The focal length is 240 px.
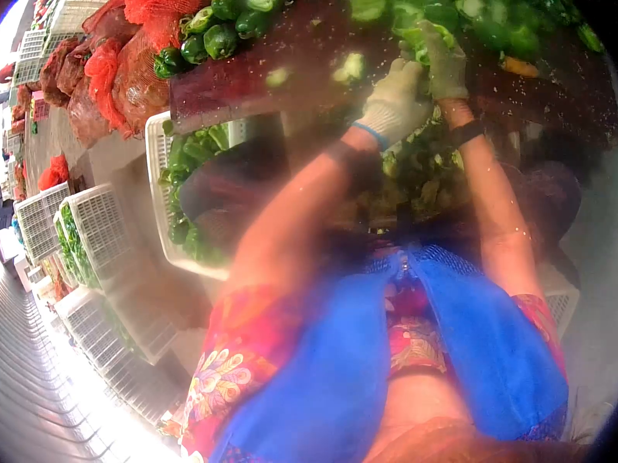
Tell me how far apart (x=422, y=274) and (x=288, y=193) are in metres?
0.174

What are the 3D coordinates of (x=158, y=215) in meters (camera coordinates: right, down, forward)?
(-0.502, -0.056, 0.683)

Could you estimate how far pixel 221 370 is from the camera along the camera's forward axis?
163 mm

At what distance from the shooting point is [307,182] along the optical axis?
28.0 centimetres

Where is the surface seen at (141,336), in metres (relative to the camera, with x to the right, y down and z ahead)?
(-0.858, 0.544, 0.911)

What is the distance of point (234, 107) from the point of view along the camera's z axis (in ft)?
1.311

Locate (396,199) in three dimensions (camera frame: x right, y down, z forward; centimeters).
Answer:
(19.0, -6.9, 49.1)

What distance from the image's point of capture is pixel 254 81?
1.211ft

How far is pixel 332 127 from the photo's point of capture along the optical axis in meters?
0.379

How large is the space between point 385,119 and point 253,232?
8.74 inches

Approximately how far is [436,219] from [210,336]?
0.495 metres

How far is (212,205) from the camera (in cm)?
35.6

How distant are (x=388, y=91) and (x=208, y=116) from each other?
0.352 metres

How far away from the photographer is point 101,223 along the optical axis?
78.8 cm

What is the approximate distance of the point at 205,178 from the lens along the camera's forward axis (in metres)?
0.352

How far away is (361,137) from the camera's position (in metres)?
0.276
